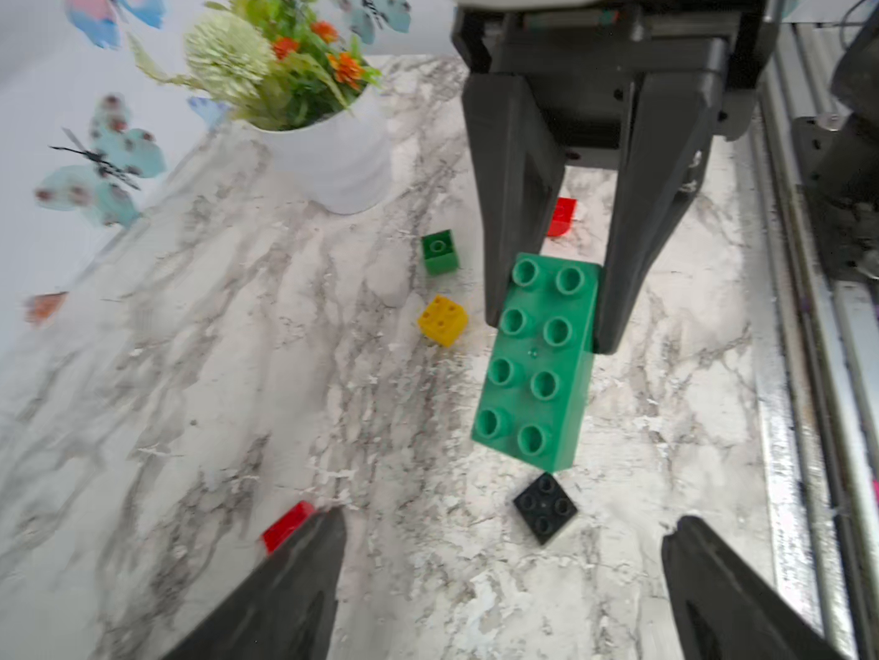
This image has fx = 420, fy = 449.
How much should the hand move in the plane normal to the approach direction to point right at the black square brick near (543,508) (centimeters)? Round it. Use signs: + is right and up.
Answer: [3, -16]
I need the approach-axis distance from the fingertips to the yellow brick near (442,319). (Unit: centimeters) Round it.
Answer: 25
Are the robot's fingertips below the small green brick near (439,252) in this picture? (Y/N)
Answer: Y.
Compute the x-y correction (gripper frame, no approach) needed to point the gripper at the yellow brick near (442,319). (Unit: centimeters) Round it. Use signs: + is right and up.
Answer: [-5, -9]
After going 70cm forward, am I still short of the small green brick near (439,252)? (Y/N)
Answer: N.
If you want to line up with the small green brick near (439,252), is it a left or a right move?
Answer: left
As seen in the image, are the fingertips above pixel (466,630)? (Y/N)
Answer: Y.
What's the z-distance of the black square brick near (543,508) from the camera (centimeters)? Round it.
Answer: 28
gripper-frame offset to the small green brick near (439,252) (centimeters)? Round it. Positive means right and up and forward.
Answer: [-6, -6, 31]
